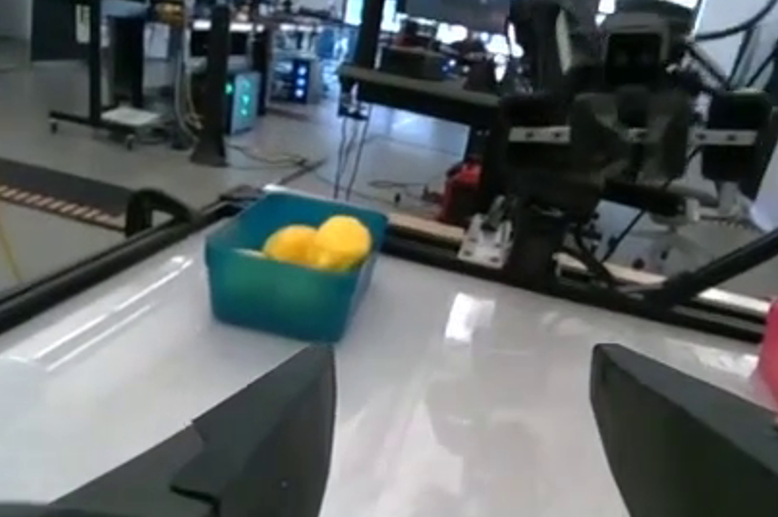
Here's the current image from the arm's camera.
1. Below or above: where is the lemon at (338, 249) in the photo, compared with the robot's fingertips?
Above
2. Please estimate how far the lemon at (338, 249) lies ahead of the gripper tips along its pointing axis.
About 39.0 centimetres
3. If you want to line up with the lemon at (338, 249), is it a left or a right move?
Left
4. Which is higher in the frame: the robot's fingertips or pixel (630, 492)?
The robot's fingertips
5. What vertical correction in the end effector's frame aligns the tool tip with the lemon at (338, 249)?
10.0 centimetres down
